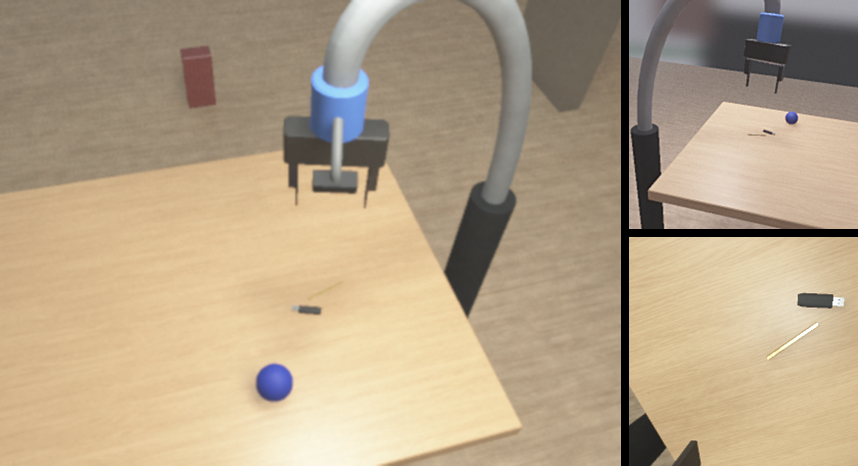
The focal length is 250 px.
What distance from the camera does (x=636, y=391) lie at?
1.146 feet

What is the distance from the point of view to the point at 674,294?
1.034 ft

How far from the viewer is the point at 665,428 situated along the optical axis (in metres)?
0.353

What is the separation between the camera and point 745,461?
1.116 ft

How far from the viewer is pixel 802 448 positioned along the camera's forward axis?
1.047 feet
